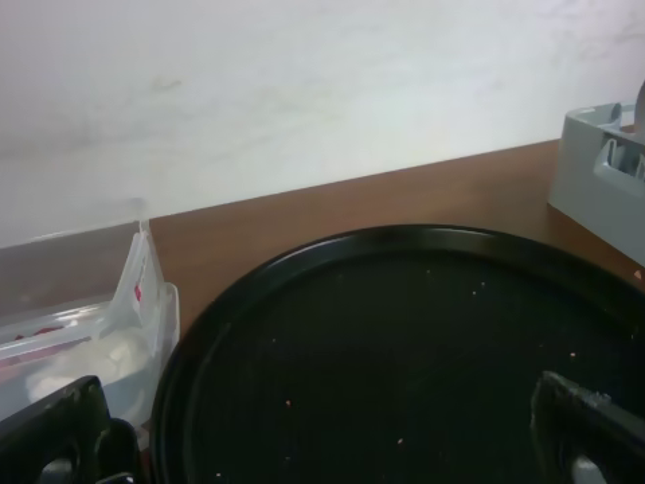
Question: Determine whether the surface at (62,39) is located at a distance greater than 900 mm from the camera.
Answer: no

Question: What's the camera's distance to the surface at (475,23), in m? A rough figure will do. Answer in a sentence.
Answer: The distance between the lens and the surface at (475,23) is 0.57 m.

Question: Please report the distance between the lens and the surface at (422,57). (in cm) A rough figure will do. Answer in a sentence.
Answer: The surface at (422,57) lies at roughly 58 cm from the camera.

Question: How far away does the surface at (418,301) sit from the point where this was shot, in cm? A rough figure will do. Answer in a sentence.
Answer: The camera is separated from the surface at (418,301) by 38 cm.

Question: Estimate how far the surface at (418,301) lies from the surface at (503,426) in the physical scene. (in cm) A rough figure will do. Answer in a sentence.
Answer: The straight-line distance between the surface at (503,426) and the surface at (418,301) is 13 cm.

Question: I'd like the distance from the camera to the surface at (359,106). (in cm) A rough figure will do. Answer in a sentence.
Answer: The camera is separated from the surface at (359,106) by 60 cm.

